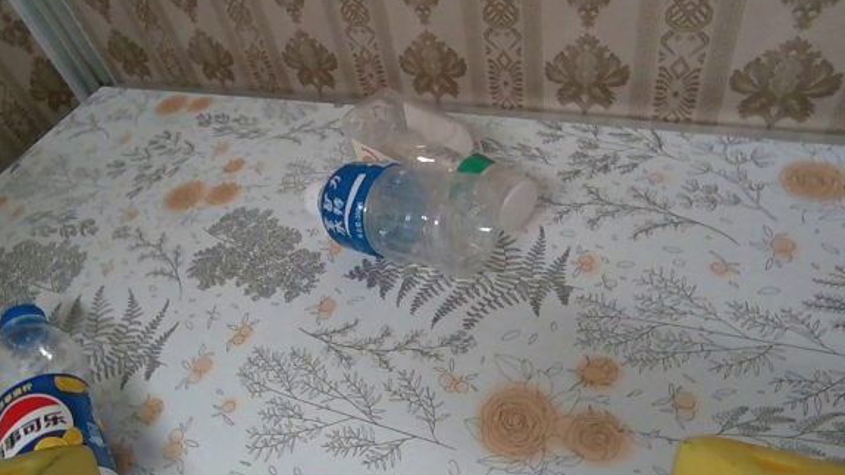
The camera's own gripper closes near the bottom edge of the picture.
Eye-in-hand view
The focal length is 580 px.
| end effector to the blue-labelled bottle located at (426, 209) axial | 26.7 cm |
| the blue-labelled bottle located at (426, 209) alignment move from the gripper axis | right by 3.1 cm, down by 5.8 cm |
